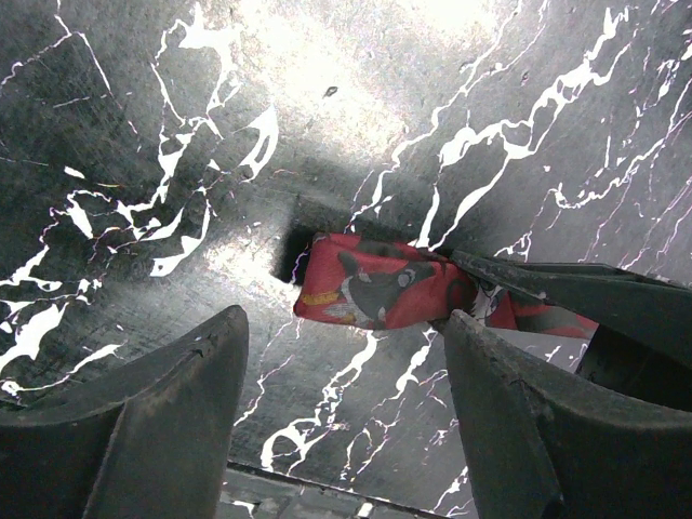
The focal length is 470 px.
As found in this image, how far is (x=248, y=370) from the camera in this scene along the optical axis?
212 millimetres

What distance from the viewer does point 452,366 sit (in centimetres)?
13.8

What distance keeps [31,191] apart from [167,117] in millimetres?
51

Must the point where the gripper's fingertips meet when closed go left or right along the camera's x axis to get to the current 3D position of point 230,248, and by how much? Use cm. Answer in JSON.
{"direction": "left", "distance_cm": 4.6}

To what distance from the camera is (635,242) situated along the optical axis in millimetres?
284

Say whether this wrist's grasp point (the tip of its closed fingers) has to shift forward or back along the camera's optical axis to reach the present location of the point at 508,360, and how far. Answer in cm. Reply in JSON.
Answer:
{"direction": "back", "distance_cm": 5.1}

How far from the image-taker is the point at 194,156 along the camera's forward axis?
170 mm

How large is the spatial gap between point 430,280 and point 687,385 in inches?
3.88

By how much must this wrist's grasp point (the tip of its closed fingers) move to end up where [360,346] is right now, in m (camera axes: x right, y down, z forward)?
(0.008, 0.024, 0.083)

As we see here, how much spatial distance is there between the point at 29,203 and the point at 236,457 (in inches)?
5.77

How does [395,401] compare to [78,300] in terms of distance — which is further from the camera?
[395,401]

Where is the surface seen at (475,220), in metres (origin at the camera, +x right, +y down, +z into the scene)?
(0.064, -0.019, 0.230)

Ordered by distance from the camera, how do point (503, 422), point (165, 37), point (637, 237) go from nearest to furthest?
1. point (503, 422)
2. point (165, 37)
3. point (637, 237)

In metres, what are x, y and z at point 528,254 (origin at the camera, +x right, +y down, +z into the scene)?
(0.099, -0.003, 0.253)

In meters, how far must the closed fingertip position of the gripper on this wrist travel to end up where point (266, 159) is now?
0.072

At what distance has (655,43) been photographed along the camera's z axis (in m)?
0.232

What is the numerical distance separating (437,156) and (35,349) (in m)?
0.179

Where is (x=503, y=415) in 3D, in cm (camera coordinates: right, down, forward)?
(3.1, 3.1, 9.2)

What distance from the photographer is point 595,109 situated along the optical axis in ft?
0.764

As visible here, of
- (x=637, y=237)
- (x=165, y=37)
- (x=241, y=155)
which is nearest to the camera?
(x=165, y=37)

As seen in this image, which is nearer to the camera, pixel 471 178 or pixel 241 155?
pixel 241 155

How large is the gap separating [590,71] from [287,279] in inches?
6.94

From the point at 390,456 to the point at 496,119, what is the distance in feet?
0.635

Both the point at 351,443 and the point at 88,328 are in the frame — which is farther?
the point at 351,443

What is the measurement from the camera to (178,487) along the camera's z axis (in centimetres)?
9.1

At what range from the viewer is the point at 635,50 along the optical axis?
22.9cm

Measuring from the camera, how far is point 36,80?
14.4 cm
